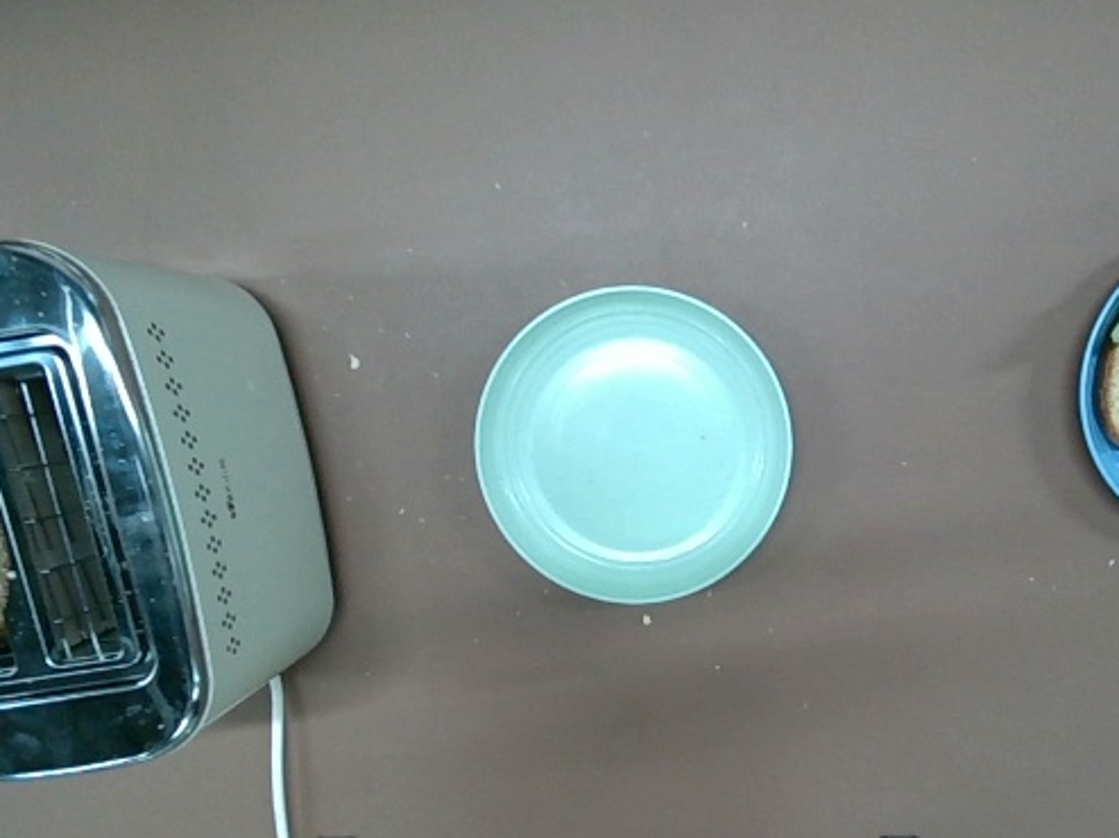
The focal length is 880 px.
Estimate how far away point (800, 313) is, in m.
0.555
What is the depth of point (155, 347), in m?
0.411
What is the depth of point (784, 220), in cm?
54.5
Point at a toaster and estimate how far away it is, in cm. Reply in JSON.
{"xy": [123, 411], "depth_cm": 39.0}
